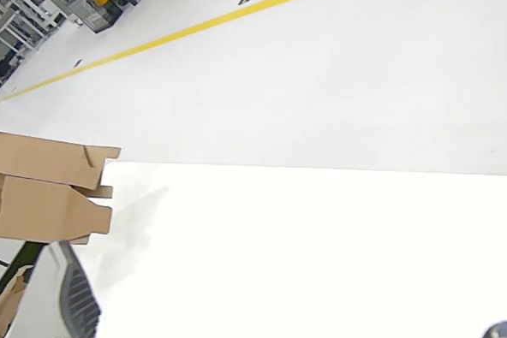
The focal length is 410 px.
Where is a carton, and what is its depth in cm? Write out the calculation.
Position in the image: (36, 193)
Opposite edges: (19, 238), (33, 137)
Size in pixels = √((33 − 19)² + (238 − 137)²) = 102 px
Real size ≈ 13.8 cm
Distance from the camera = focal length × real size ÷ size in pixels = 410 × 13.8 ÷ 102 = 55.5 cm
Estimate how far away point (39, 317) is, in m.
0.088
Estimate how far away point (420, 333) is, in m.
0.317
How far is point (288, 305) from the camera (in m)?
0.403
